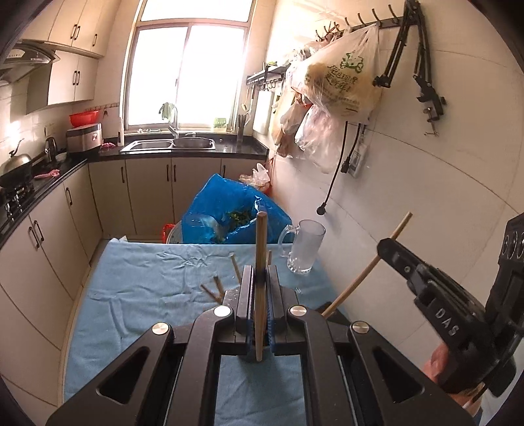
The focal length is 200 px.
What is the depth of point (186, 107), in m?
1.644
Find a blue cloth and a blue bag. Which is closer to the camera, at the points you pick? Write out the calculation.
Blue cloth: pixel (140, 284), depth ~ 44.1 cm
Blue bag: pixel (210, 221), depth ~ 83.6 cm
Depths: 44.1 < 83.6
Closer: blue cloth
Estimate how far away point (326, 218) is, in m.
0.785
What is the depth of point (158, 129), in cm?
166.0
